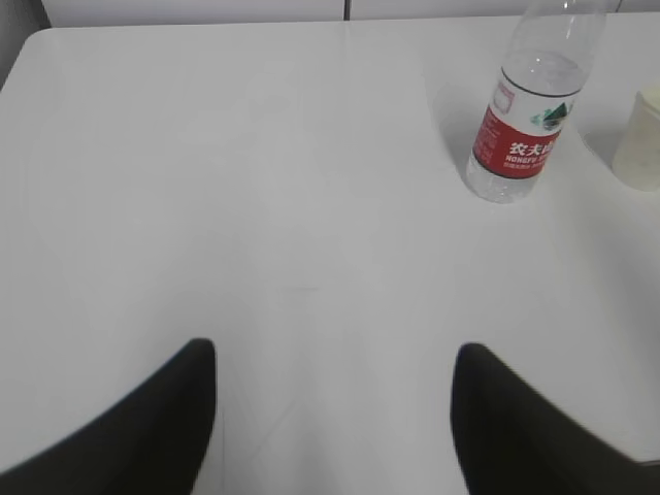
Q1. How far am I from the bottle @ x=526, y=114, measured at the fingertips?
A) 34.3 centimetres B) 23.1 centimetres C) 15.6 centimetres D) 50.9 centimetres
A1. A)

